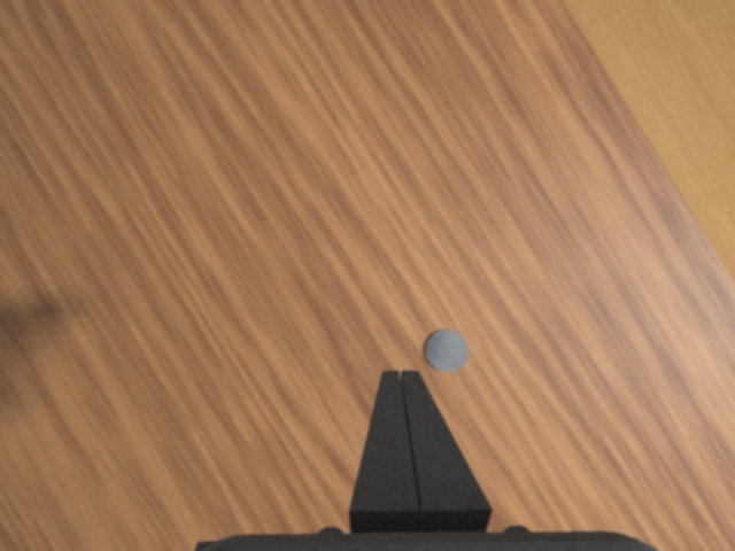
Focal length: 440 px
The coin - right of the hand or not? Return JSON.
Answer: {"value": true}
How far in front of the tool tip does the coin sit along the gripper's axis, ignoring sideways offset, in cm? No need to be exact. Return JSON.
Answer: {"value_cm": 9}
State the lateral offset of the spot at [124, 404] with respect to the gripper tips. Give it in cm. No need to be exact. Return JSON. Count right as positive.
Answer: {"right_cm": -15}
For the spot at [230, 226], what's the left/right correction for the gripper, in cm? No need to be exact. Return JSON. Positive means right.
Answer: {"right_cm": -9}
